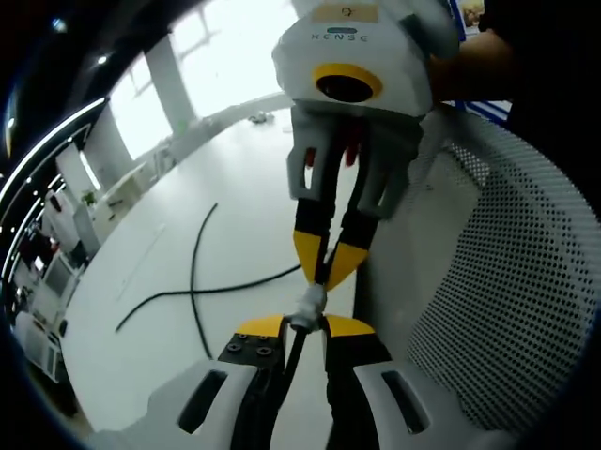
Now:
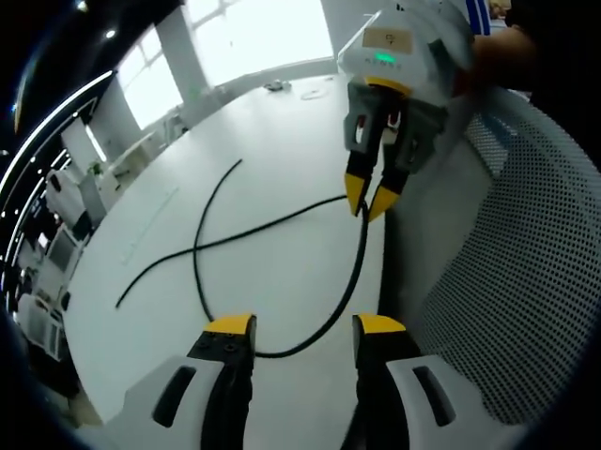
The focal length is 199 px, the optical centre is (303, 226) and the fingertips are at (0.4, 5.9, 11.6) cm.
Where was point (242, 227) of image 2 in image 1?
[234, 280]
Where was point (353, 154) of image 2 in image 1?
[302, 203]
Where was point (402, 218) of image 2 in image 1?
[375, 275]
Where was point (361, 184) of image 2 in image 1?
[316, 244]
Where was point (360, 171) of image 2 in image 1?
[313, 226]
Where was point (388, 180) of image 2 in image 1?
[349, 233]
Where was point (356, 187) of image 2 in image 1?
[310, 250]
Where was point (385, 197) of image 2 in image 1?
[350, 255]
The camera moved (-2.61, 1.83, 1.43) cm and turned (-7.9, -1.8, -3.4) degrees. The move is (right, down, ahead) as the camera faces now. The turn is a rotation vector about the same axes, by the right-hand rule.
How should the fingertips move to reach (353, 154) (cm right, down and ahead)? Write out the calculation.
Same point in image 1: (302, 203)
Lens distortion: too large to triangulate
Depth by eye ≈ 16.7 cm
Right of the camera ≈ 4.5 cm
Down from the camera ≈ -6.5 cm
Offset = (right, down, depth) − fingertips = (4.5, -6.5, 16.7) − (0.4, 5.9, 11.6) = (4.1, -12.4, 5.1) cm
Would closing now pinch that exact spot? no
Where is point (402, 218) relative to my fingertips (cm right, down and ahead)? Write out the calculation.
Same point in image 1: (375, 275)
Lens distortion: too large to triangulate
Depth by eye ≈ 27.4 cm
Right of the camera ≈ 14.9 cm
Down from the camera ≈ -1.2 cm
Offset = (right, down, depth) − fingertips = (14.9, -1.2, 27.4) − (0.4, 5.9, 11.6) = (14.5, -7.1, 15.8) cm
Would closing now pinch that exact spot? no
